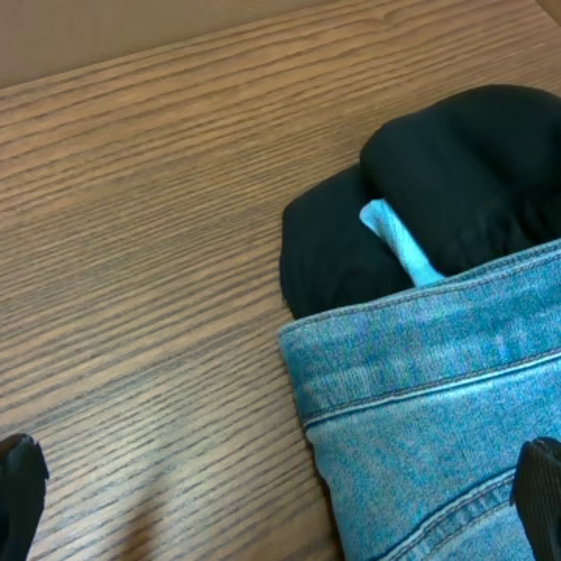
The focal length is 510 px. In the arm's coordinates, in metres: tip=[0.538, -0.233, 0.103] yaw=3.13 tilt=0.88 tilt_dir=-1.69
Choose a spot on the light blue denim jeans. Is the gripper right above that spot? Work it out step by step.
Light blue denim jeans: pixel (518, 374)
Spot straight below the gripper: (244, 490)
Offset right in the picture ≈ 0.092 m
Offset up in the picture ≈ 0.037 m
Picture right, in the arm's axes = (cos(yaw), sin(yaw)) = (cos(3.13), sin(3.13)) = (-1.000, 0.012)
Picture up, in the arm's axes = (-sin(yaw), cos(yaw)) = (-0.012, -1.000)
Move = offset right · picture right + offset up · picture up = 0.092 · (-1.000, 0.012) + 0.037 · (-0.012, -1.000) = (-0.092, -0.036) m
Target = tip + move = (0.538, -0.233) + (-0.092, -0.036) = (0.446, -0.269) m
Length of the move = √((-0.092)² + (-0.036)²) = 0.099 m
Lined up (within 0.02 m)? 0.099 ≥ 0.02, so no
